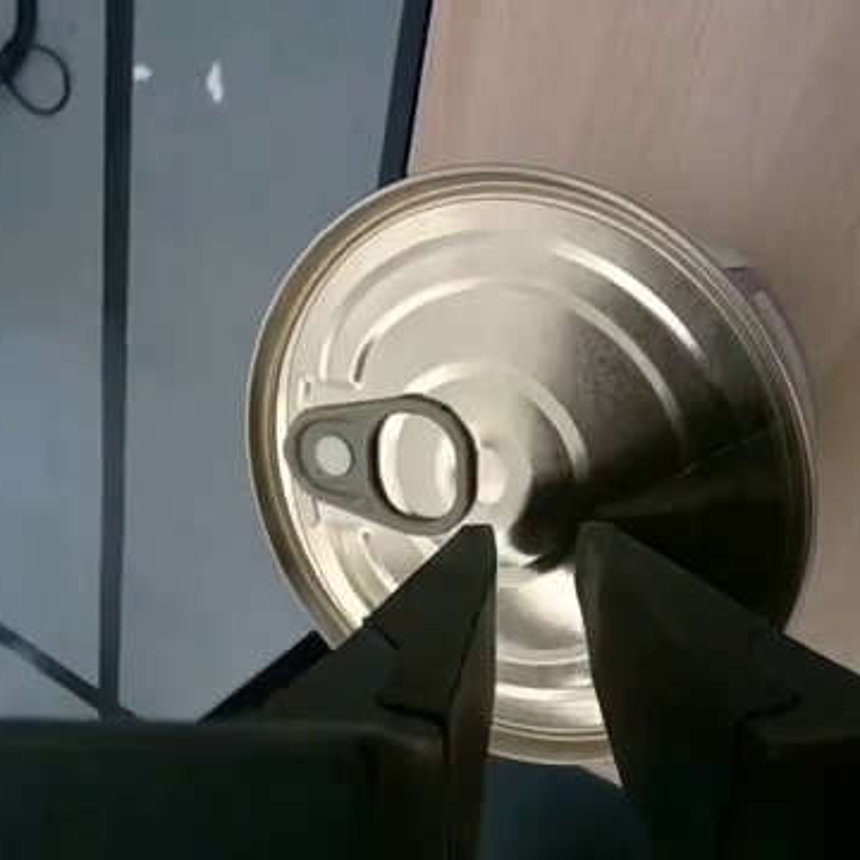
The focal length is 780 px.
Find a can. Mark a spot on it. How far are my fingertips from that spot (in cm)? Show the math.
Where the fingertips would meet: pixel (538, 572), depth ≈ 11.0 cm
Can: pixel (500, 297), depth ≈ 11.2 cm
Ahead = object depth - fingertip depth = 11.2 - 11.0 = 0.2 cm
Right of the fingertips ≈ -0.5 cm
Down from the fingertips ≈ -3.9 cm
Straight-line distance = sqrt(ahead^2 + right^2 + down^2) = sqrt(0.2^2 + (-0.5)^2 + (-3.9)^2) = 3.9 cm
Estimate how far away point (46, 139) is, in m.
1.128
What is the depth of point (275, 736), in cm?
3.6
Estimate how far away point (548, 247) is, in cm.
10.8
